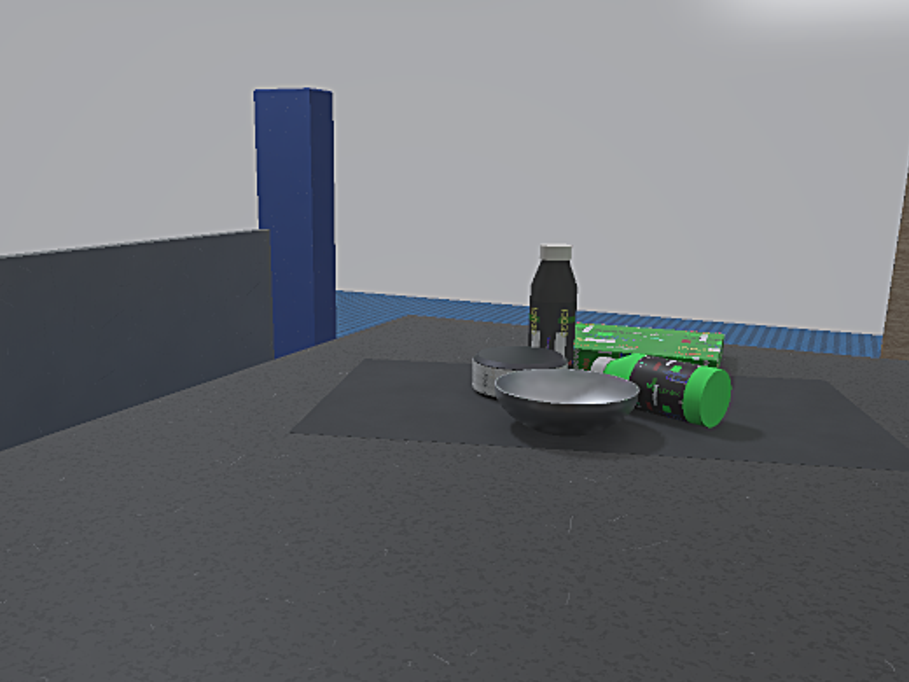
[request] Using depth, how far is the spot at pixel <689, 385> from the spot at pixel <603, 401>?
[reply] 7.0 cm
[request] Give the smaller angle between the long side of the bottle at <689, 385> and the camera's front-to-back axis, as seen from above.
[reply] 45°
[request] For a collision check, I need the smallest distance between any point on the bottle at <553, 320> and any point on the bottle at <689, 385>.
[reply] 6.4 cm
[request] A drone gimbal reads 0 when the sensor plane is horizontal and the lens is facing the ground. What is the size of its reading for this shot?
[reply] 79°
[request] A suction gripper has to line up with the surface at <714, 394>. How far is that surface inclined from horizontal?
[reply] 90°
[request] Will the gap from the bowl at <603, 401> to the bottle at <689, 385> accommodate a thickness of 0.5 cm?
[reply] yep
